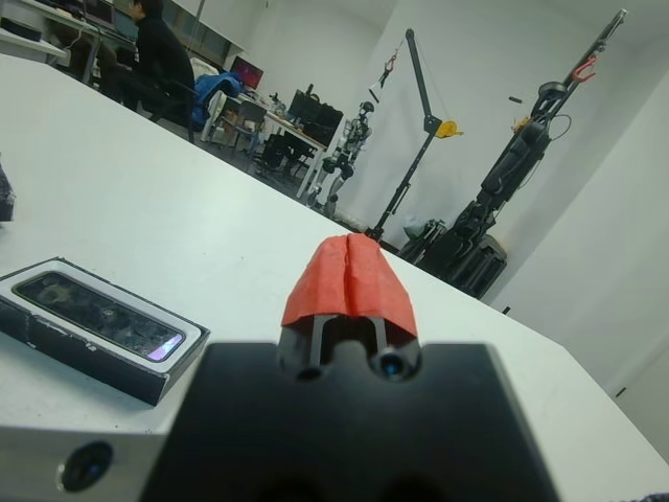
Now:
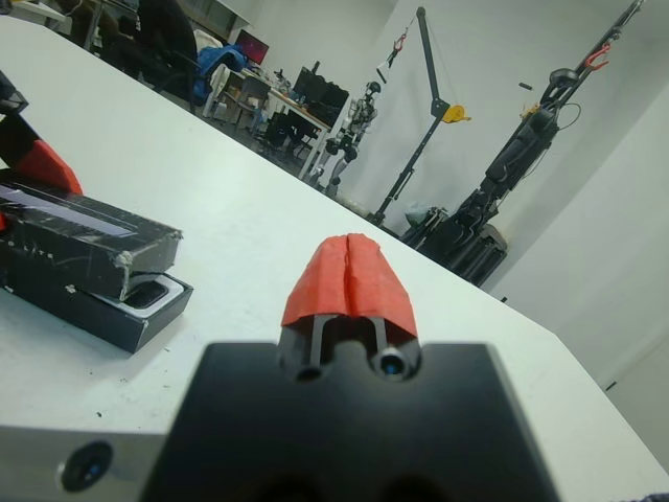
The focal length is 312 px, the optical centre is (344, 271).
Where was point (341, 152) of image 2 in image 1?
[337, 170]
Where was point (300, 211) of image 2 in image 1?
[304, 238]
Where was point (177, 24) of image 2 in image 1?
[174, 54]
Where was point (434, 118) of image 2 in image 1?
[427, 134]
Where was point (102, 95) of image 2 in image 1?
[108, 133]
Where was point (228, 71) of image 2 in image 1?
[224, 97]
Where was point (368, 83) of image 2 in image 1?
[361, 103]
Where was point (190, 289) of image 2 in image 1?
[207, 332]
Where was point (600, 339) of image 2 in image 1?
[606, 346]
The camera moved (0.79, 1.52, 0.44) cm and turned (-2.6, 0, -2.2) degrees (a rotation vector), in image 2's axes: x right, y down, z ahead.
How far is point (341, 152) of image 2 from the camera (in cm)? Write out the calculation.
Match in image 1: (337, 170)
Lens distortion: small
Without the rotation = (337, 170) rotated by (2.6, 0, 2.2) degrees = (341, 154)
Disparity in y = 154 - 152 = 2 px, too small to triangulate
Depth by eye ~ 294.0 cm
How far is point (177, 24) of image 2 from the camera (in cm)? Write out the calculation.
Match in image 1: (174, 54)
Lens distortion: small
Without the rotation = (174, 54) rotated by (2.6, 0, 2.2) degrees = (177, 26)
Disparity in y = 26 - 24 = 2 px, too small to triangulate
Depth by eye ~ 213.8 cm
